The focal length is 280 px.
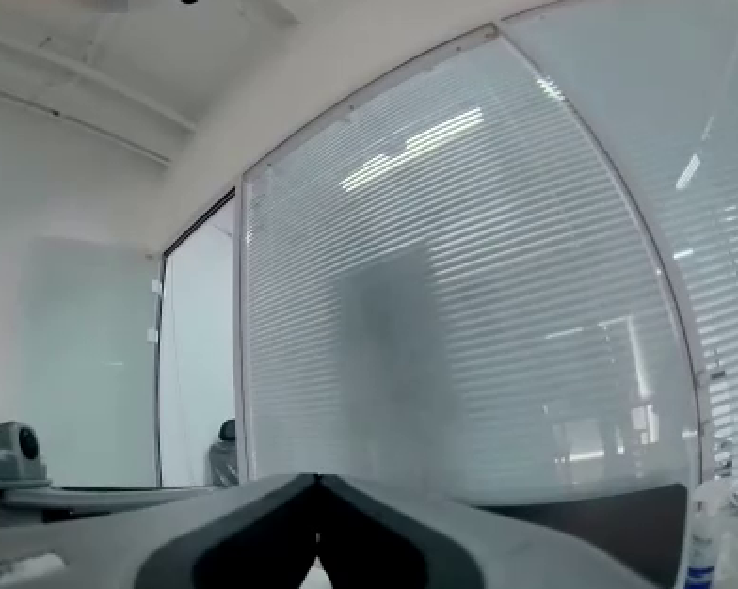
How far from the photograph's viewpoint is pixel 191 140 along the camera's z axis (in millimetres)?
1736

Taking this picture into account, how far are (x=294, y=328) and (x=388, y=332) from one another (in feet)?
1.03

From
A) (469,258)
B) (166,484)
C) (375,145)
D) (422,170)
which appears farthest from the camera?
(166,484)

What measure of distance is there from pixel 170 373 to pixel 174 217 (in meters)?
0.97

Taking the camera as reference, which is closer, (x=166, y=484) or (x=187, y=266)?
(x=166, y=484)

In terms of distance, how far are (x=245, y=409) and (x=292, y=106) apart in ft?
4.22

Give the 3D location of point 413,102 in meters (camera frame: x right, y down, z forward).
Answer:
(0.156, -0.619, 0.857)

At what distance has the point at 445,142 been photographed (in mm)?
768

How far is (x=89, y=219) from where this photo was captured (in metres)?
1.26

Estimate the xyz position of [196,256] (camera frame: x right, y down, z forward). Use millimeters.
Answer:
(-1054, -259, 1573)

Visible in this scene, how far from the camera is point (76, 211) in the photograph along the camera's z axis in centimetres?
120.4

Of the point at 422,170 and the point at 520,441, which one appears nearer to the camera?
the point at 520,441

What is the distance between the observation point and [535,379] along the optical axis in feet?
1.73

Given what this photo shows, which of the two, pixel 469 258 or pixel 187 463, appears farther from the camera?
pixel 187 463

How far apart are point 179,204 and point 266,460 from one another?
1.60 meters

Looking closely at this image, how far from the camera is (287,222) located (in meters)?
0.99

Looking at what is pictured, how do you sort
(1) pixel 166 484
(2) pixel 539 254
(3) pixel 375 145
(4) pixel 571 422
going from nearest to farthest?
(4) pixel 571 422
(2) pixel 539 254
(3) pixel 375 145
(1) pixel 166 484

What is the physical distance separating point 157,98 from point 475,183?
2.31 m

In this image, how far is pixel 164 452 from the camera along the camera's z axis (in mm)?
1167

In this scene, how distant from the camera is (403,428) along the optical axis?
0.62m

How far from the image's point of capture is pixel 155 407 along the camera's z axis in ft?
4.01

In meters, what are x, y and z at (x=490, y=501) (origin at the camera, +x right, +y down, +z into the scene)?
(0.267, 0.415, 0.487)

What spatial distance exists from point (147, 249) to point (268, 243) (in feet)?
3.70
